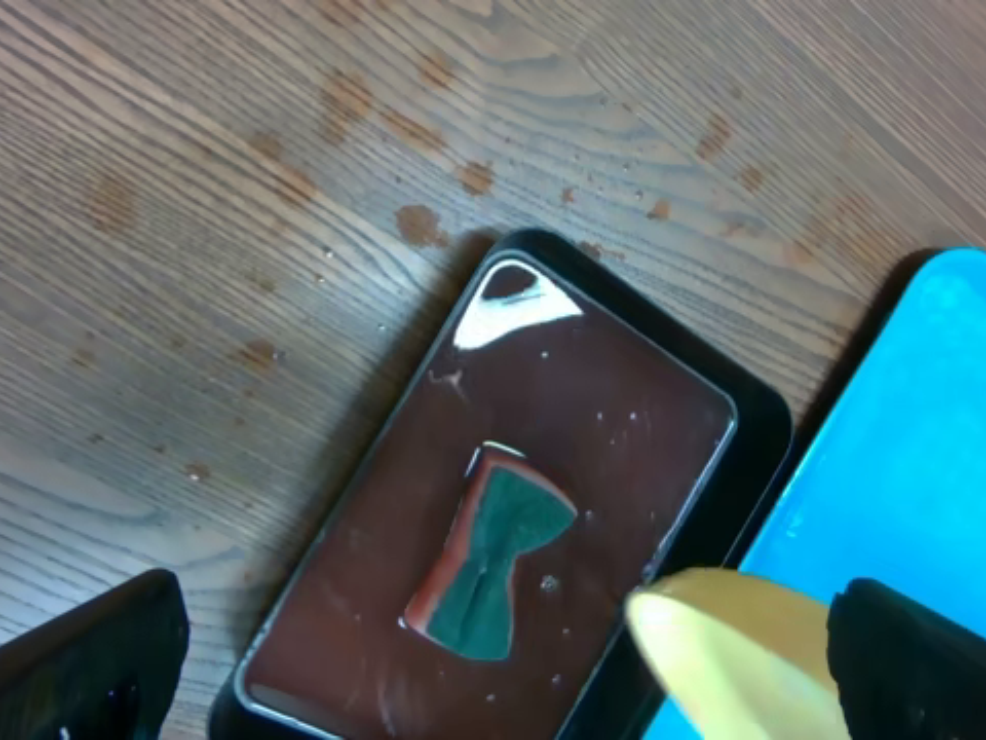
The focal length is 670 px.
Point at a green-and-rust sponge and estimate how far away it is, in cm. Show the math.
Pixel: (514, 514)
Edge pixels: (447, 649), (533, 471)
Size in the image = √((533 - 447)² + (649 - 471)²) = 198 px
Actual size ≈ 9.7 cm
Depth = focal length × actual size / size in the image = 670 × 9.7 / 198 = 32.8 cm
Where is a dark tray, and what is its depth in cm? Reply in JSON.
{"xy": [615, 708], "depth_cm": 35.7}
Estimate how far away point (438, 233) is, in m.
0.321
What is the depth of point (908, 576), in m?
0.422
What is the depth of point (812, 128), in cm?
37.3
